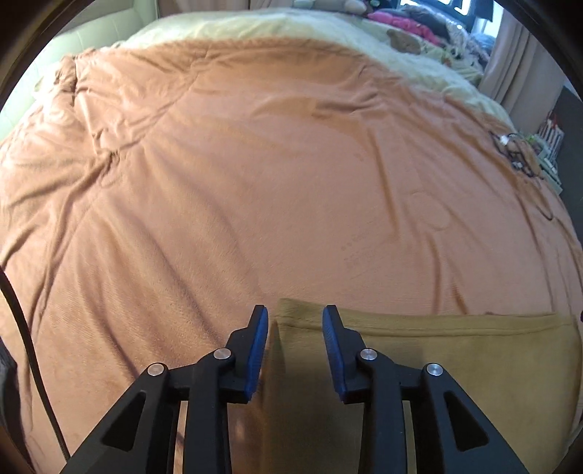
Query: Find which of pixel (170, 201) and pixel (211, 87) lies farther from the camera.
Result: pixel (211, 87)
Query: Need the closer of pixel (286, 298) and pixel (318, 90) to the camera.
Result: pixel (286, 298)
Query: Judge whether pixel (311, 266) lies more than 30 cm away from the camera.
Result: no
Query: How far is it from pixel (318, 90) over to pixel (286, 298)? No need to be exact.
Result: roughly 36 cm
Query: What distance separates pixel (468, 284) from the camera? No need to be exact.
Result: roughly 16 cm
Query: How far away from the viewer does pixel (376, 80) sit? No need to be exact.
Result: roughly 35 cm
